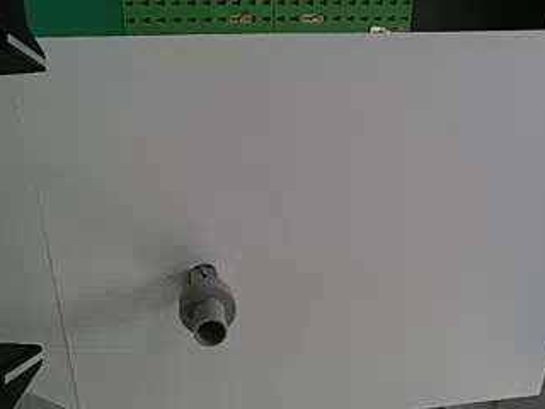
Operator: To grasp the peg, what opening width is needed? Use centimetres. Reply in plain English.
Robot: The true width of the peg is 6.5 centimeters.
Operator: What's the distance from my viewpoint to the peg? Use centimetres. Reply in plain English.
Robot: The peg has a depth from the camera of 39.0 centimeters.
